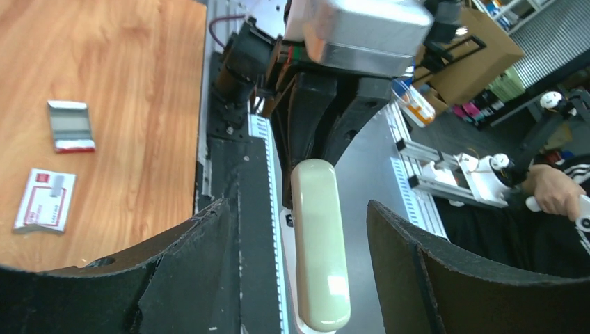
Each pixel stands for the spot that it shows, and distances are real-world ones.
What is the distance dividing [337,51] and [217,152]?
1.274 feet

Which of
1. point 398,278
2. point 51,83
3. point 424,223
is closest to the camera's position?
point 398,278

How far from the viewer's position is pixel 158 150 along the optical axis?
16.55 inches

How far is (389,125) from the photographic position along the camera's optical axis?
2.729ft

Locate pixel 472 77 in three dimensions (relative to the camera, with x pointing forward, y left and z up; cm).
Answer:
(307.7, -176.9, 95.1)

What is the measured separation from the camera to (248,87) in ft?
1.617

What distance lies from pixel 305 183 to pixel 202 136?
0.328 metres

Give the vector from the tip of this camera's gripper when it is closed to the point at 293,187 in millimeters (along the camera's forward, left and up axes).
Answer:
(47, 3, 6)

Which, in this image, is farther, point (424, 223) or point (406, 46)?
point (424, 223)

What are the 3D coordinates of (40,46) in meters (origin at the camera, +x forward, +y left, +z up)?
(0.397, 0.346, 0.164)

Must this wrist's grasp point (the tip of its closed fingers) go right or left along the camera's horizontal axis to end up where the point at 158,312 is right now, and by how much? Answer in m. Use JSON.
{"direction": "left", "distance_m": 0.033}

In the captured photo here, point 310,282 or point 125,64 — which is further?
point 125,64

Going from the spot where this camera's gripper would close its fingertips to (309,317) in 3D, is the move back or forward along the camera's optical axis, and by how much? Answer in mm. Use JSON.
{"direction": "forward", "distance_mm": 20}

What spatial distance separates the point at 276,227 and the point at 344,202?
6.74 inches

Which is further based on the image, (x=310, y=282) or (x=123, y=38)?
(x=123, y=38)

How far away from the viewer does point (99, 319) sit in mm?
55

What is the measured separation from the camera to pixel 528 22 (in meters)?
3.712

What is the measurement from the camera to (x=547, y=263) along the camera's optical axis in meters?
0.810

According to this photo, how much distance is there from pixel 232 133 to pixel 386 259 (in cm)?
42.2

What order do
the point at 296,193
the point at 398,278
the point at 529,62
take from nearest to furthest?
the point at 398,278 < the point at 296,193 < the point at 529,62

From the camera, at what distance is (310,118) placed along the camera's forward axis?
0.180 m

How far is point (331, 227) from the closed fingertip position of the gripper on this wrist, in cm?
4.4

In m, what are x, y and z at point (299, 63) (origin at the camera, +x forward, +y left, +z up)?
(0.156, 0.000, 0.055)

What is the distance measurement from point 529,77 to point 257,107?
4.466 meters

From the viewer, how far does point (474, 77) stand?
3.062 metres

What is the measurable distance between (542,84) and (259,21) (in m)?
4.543

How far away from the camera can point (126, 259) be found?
75mm
